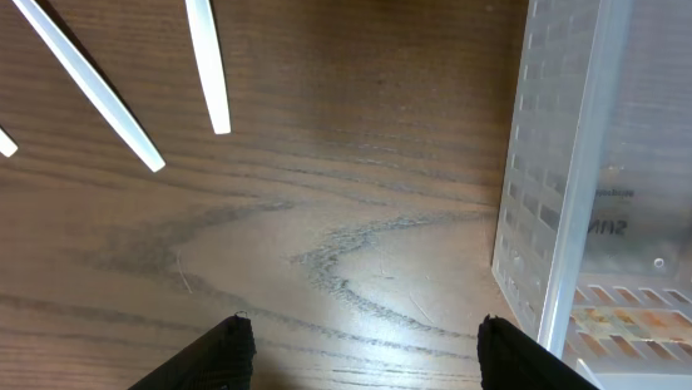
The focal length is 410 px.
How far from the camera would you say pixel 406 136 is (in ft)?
0.656

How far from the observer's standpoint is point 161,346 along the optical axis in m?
0.232

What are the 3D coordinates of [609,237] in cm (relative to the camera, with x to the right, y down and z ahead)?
(14.0, 2.3, 20.9)

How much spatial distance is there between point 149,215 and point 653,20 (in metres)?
0.264

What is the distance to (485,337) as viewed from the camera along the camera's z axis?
0.290 ft

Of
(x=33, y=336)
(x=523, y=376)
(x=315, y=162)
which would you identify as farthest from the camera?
(x=33, y=336)

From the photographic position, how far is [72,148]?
206 millimetres

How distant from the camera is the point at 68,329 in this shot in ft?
0.758

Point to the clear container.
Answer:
(636, 183)

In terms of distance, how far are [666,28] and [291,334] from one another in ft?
0.798

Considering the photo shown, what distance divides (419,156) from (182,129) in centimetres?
11.7

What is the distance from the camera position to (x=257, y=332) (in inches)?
9.01

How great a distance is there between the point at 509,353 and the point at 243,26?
0.175 m

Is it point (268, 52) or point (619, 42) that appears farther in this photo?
point (268, 52)

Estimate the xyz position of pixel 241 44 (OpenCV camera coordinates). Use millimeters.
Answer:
(-49, -70, 191)

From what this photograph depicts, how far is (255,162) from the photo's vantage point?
0.673 feet

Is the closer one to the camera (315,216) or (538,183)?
(538,183)

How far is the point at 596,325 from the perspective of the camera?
172mm
